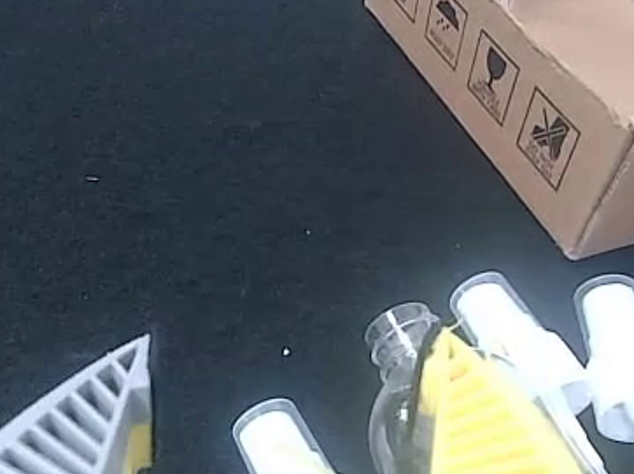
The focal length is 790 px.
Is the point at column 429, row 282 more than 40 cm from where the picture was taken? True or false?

false

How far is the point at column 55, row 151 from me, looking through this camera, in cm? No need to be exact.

27 cm

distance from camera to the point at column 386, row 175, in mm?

272 mm

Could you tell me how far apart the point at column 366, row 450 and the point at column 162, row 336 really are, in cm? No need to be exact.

7 cm

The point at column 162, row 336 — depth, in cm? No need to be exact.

22 cm

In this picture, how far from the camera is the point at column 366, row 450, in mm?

203 mm

